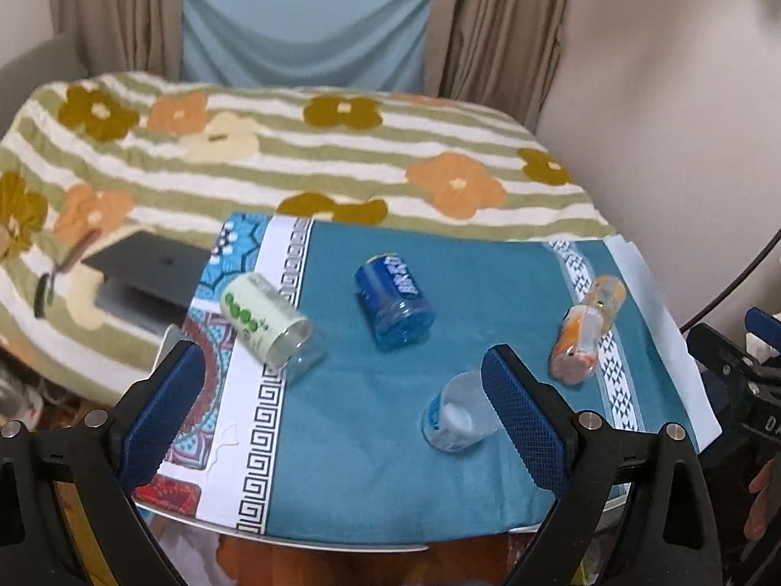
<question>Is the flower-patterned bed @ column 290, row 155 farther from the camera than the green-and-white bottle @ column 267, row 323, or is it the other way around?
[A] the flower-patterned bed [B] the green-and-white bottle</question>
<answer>[A] the flower-patterned bed</answer>
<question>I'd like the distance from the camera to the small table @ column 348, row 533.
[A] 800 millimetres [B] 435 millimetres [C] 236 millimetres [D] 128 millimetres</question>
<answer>[C] 236 millimetres</answer>
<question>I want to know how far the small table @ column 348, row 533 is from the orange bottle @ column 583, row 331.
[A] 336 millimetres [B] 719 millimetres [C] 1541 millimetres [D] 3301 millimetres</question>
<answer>[A] 336 millimetres</answer>
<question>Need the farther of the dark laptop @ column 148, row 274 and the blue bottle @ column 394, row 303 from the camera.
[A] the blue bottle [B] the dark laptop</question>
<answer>[B] the dark laptop</answer>
